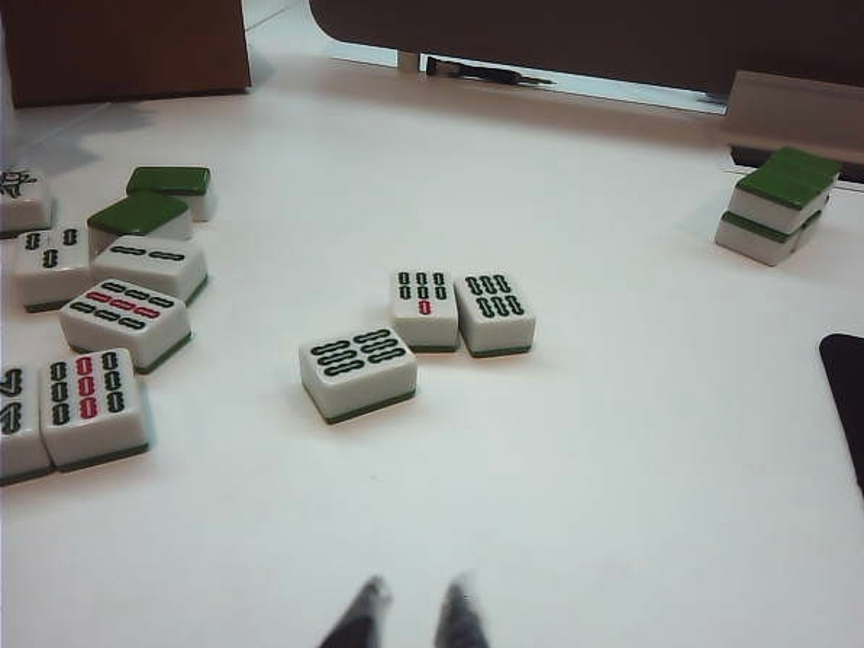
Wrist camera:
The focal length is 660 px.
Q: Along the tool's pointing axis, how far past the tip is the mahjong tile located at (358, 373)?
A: 18.2 cm
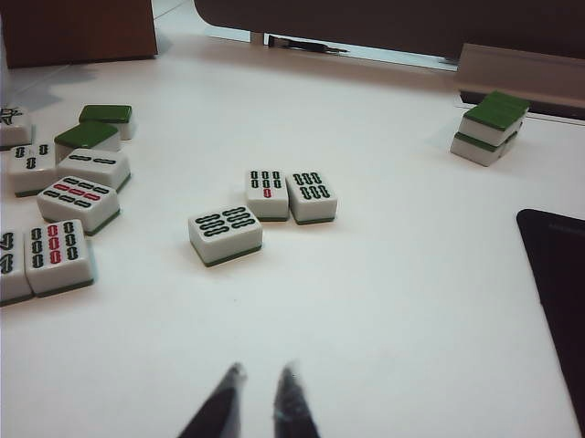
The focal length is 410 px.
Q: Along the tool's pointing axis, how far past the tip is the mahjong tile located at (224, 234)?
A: 18.2 cm
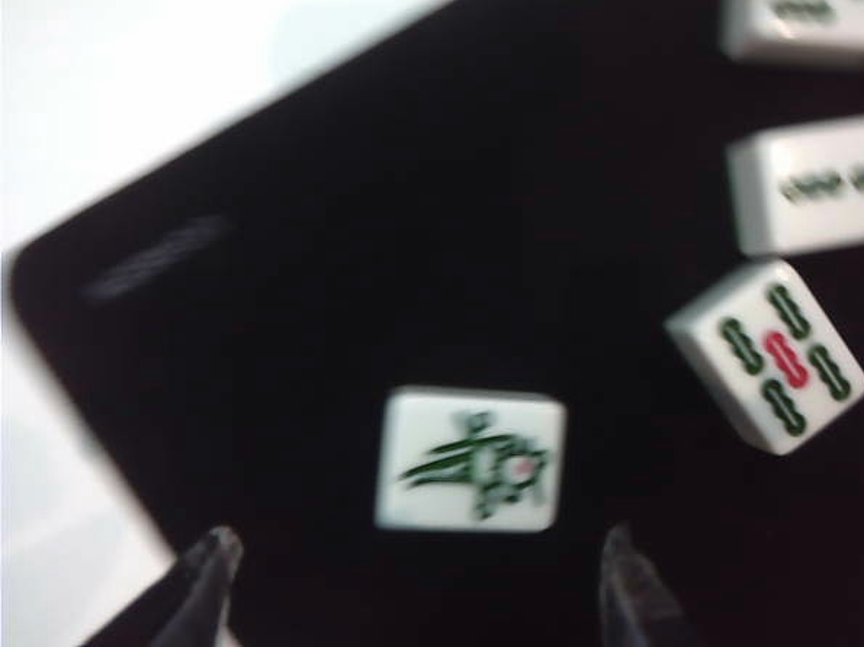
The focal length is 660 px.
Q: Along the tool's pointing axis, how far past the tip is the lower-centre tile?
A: 6.2 cm
